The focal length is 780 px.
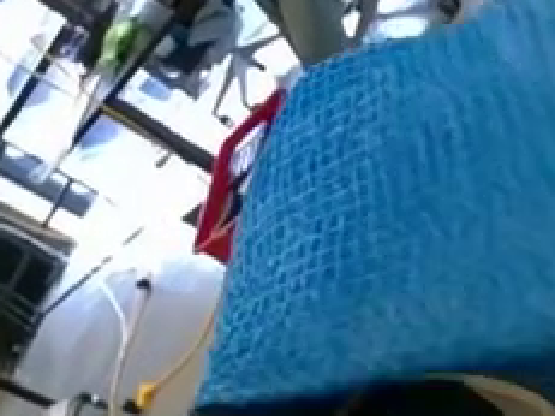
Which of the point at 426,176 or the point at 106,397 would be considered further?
the point at 106,397

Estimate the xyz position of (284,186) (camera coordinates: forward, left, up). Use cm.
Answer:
(10.8, -0.1, 0.3)

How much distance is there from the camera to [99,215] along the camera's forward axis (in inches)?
179.20

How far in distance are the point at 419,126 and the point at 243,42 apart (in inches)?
133.78

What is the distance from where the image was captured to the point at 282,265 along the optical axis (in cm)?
9.9

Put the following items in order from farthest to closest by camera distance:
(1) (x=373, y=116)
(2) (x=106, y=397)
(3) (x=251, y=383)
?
(2) (x=106, y=397) > (1) (x=373, y=116) > (3) (x=251, y=383)

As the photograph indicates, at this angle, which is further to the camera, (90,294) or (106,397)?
(90,294)

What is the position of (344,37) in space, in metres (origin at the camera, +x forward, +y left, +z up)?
(2.616, -0.219, 0.564)

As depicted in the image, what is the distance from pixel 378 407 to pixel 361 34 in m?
2.76

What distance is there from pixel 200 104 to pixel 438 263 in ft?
11.72

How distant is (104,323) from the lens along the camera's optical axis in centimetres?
385.9

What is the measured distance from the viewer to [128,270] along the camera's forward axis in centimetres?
396.9

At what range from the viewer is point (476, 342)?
3.50 inches

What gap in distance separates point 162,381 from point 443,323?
301.2cm

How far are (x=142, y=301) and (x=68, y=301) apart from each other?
1.11m

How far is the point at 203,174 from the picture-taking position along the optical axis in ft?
11.64

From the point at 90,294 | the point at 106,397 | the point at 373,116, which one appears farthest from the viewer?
the point at 90,294

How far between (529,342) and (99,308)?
13.554ft

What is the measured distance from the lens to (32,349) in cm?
466.7

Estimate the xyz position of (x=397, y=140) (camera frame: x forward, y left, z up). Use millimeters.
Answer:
(104, -16, 9)

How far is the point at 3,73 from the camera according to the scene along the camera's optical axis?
12.790ft

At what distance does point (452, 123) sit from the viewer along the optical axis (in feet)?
0.34

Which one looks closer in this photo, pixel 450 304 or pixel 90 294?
pixel 450 304
